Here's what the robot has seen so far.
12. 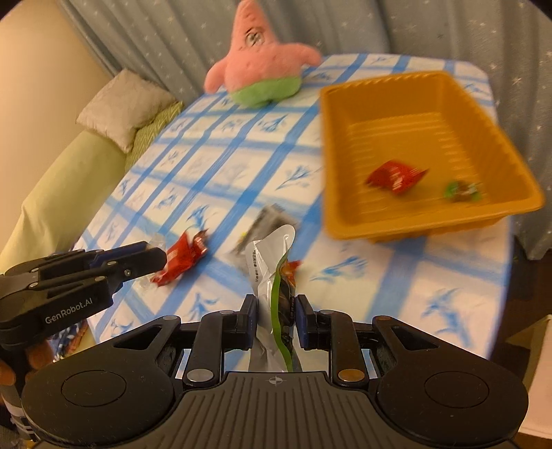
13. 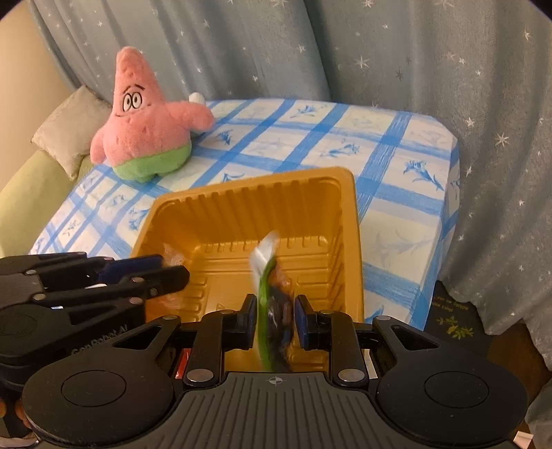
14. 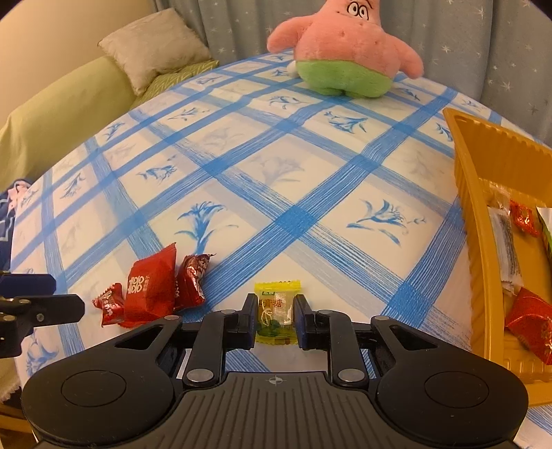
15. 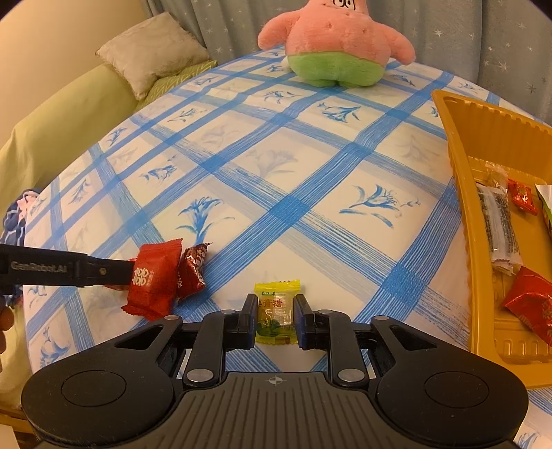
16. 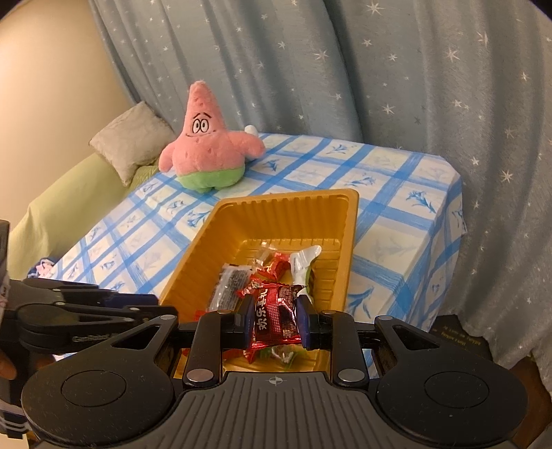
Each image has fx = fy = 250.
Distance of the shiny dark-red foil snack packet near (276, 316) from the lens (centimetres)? around 13.7 centimetres
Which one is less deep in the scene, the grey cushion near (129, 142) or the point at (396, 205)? the point at (396, 205)
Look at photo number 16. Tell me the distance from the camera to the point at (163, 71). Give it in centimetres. around 103.7 centimetres
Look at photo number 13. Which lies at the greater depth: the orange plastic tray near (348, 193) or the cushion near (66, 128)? the cushion
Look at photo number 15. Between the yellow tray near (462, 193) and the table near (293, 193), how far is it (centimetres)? around 14.8 centimetres
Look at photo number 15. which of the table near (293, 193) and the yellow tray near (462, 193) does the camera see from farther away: the table
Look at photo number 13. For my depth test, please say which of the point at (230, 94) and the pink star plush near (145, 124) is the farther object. the point at (230, 94)
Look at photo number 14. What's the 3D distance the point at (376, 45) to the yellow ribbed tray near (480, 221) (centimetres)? around 30.3 centimetres
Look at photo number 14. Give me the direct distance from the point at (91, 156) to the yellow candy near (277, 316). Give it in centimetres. around 42.8 centimetres
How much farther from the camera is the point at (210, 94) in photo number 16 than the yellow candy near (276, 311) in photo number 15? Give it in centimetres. 34.0 centimetres
